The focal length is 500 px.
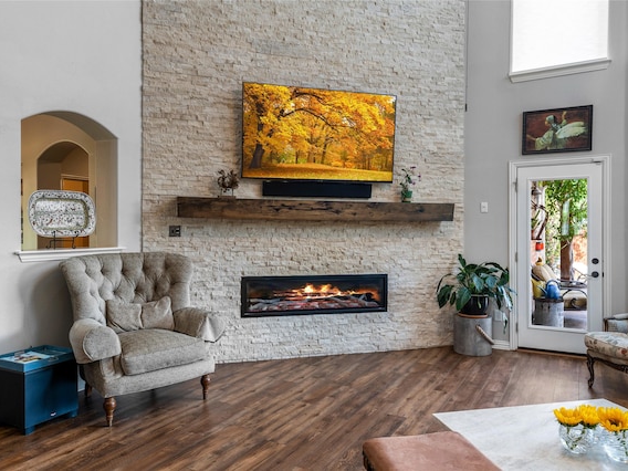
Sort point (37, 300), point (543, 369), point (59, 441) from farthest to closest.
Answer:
point (543, 369) > point (37, 300) > point (59, 441)

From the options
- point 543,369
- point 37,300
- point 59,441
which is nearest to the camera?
point 59,441

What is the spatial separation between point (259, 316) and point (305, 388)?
1.12 meters

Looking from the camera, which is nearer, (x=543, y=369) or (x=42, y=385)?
(x=42, y=385)

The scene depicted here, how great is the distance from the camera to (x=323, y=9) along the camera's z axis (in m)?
5.19

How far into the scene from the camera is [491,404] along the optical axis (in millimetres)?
3702

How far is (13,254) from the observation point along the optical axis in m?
3.55

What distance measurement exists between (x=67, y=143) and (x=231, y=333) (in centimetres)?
384

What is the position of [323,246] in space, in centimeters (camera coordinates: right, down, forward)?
(10, 11, 524)

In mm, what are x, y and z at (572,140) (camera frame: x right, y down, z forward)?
(2634, -965, 5146)

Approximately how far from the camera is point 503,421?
126 inches

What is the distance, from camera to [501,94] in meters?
5.49

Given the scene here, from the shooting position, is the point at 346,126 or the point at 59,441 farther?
the point at 346,126

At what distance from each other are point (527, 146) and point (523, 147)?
0.15 ft

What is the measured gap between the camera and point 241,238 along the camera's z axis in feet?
16.4

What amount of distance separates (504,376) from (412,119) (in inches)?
109

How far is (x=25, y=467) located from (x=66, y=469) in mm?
239

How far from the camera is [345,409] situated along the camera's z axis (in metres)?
3.65

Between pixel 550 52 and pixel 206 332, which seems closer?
pixel 206 332

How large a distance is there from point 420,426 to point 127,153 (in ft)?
11.0

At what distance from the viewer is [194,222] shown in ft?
16.0

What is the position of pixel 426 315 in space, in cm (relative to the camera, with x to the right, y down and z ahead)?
(123, 88, 554)

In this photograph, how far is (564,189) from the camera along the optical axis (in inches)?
205
